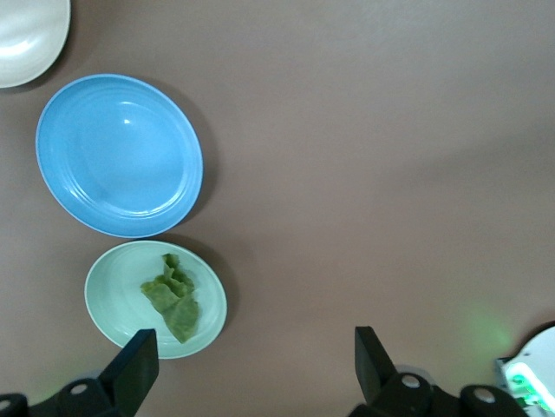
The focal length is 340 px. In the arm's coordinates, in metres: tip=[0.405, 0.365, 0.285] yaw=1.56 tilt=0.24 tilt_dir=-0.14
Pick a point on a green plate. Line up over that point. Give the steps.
Green plate: at (116, 305)
Where the gripper would land: (275, 179)
Gap right in the picture ≈ -0.233 m
Gap up in the picture ≈ -0.185 m
Picture right, in the arm's axes = (cos(yaw), sin(yaw)) = (cos(1.56), sin(1.56)) = (0.011, 1.000)
Picture up, in the arm's axes = (-sin(yaw), cos(yaw)) = (-1.000, 0.011)
Move = gap right × picture right + gap up × picture up = -0.233 × (0.011, 1.000) + (-0.185) × (-1.000, 0.011) = (0.182, -0.235) m
New position = tip + move = (0.405, 0.365) + (0.182, -0.235) = (0.587, 0.130) m
Distance to move = √(0.182² + (-0.235)²) = 0.297 m
Already lined up (within 0.02 m)? 0.297 ≥ 0.02, so no
